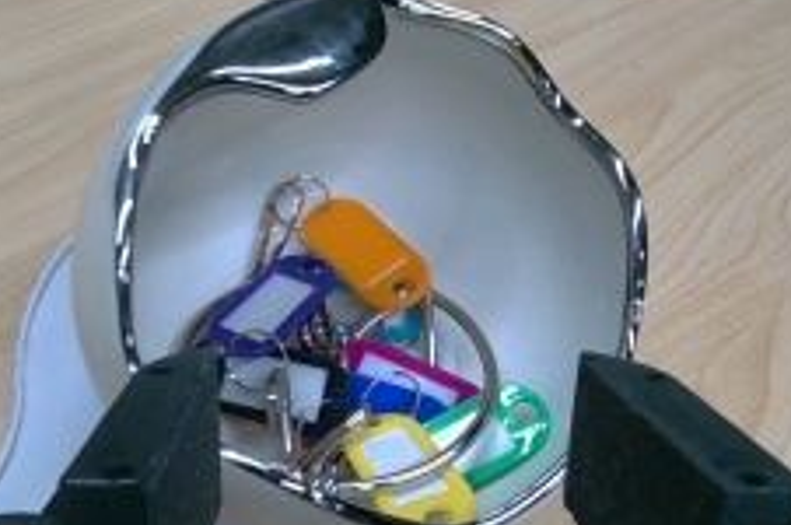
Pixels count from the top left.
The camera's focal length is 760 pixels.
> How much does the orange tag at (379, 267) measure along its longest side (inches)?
Best guess, 1.6 inches.
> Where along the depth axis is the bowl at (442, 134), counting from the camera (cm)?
Estimated at 21.7 centimeters.
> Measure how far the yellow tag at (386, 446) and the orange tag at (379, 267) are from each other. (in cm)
Roughly 6.5 centimeters in a straight line.
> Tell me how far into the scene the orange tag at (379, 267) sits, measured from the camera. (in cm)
22.1 centimeters.
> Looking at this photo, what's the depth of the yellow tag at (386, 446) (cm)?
It's 17.7 centimeters away.
